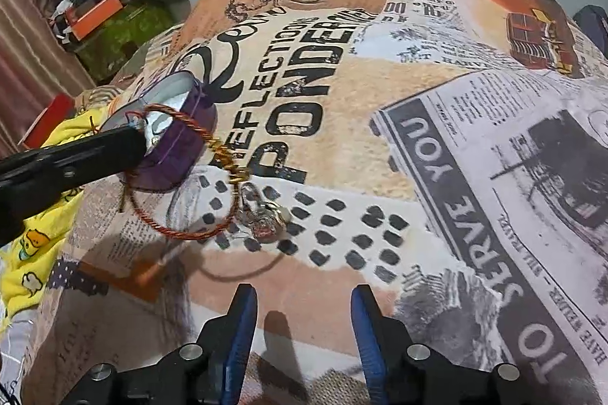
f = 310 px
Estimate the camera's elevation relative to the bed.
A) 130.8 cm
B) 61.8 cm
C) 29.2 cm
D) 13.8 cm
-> D
